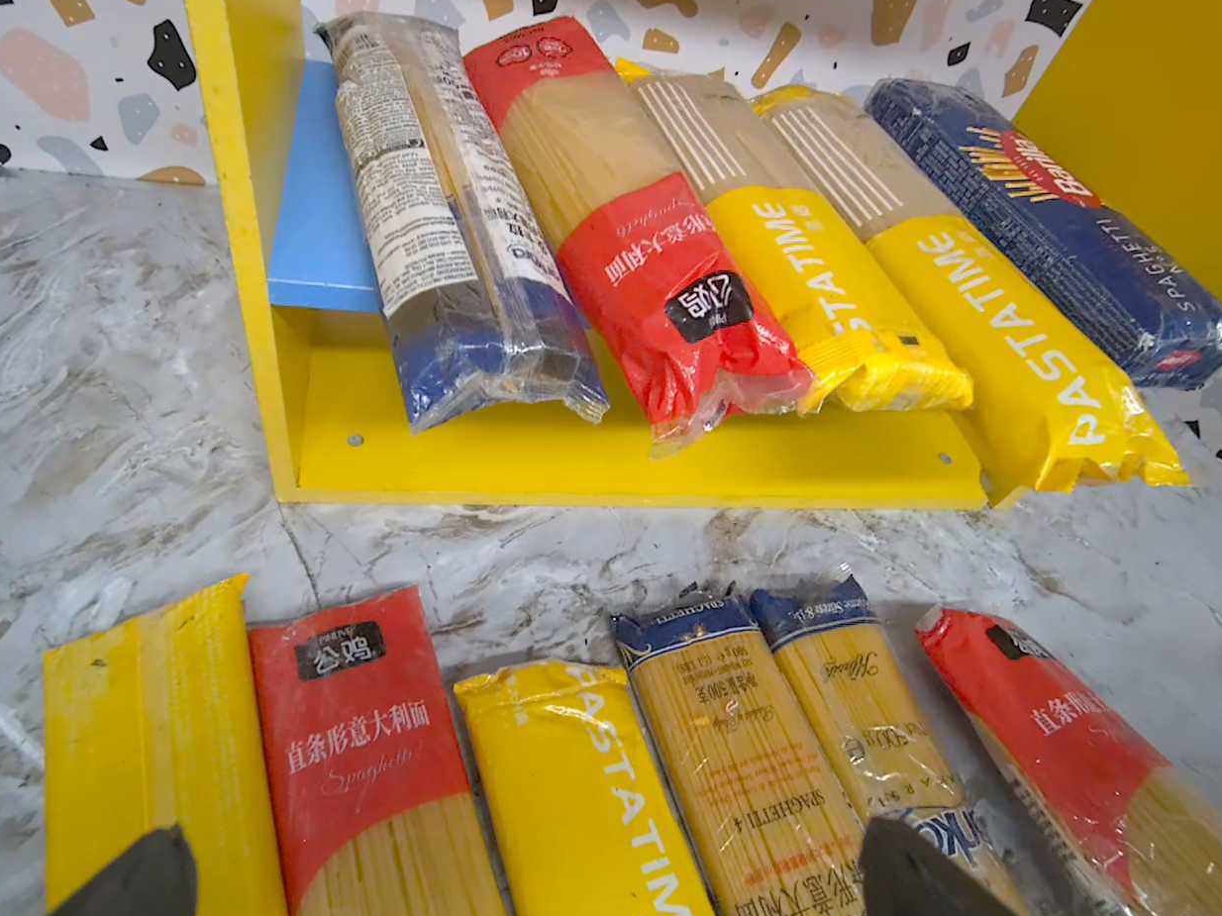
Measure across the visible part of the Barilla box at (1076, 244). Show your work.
Physical span ≈ 26.0 cm
Endpoints: (905, 79), (1210, 374)
Apparent span = sqrt((1210 - 905)^2 + (374 - 79)^2) = 424 px
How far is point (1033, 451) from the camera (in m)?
0.279
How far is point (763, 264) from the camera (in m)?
0.305
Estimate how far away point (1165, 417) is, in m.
0.614
